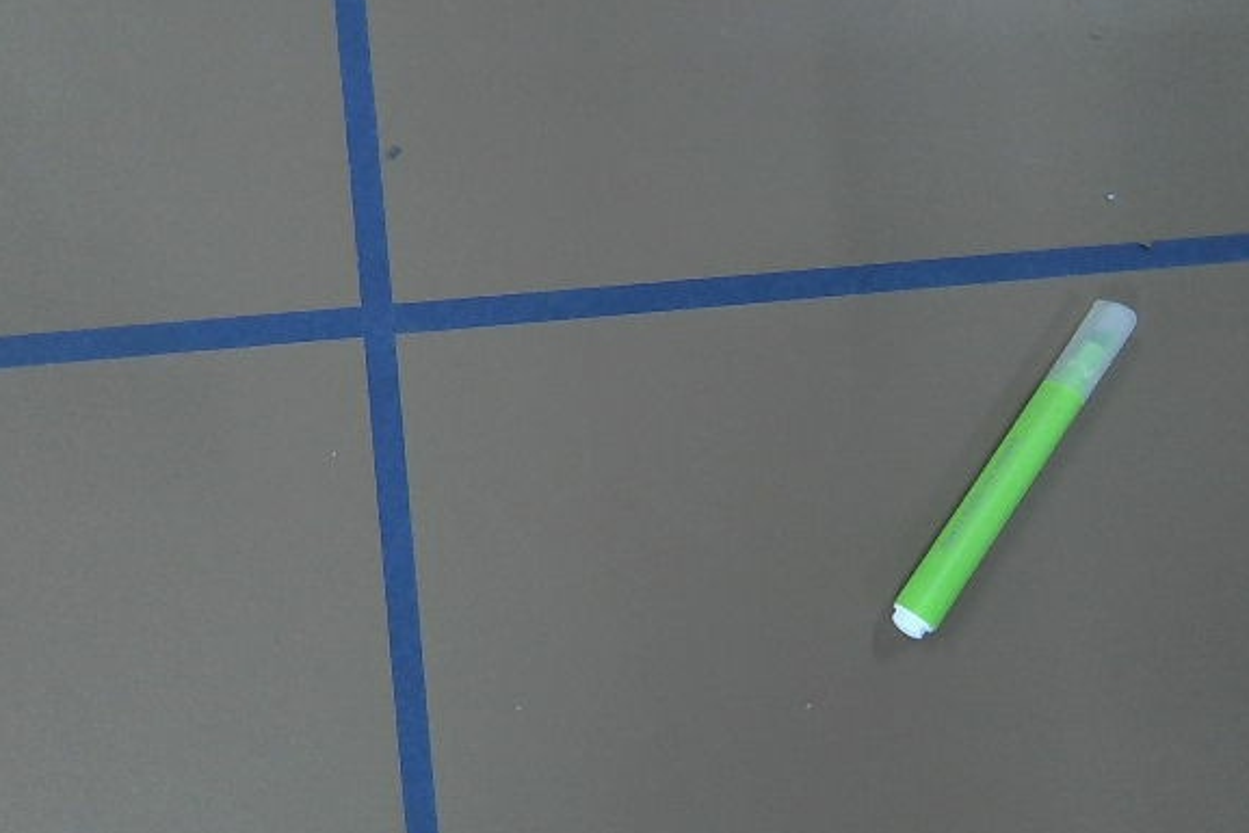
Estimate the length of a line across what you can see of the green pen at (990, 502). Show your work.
Physical span ≈ 13.5 cm
Opposite edges: (903, 633), (1122, 305)
Span in pixels = √((1122 − 903)² + (633 − 305)²) = 394 px
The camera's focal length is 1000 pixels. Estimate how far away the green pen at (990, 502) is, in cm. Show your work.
Distance = focal length × physical span / span in pixels = 1000 × 13.5 / 394 = 34.3 cm
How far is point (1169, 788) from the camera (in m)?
0.35
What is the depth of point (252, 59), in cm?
32.9
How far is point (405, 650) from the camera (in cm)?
32.6
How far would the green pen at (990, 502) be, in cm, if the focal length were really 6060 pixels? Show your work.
Distance = focal length × physical span / span in pixels = 6060 × 13.5 / 394 = 207.6 cm
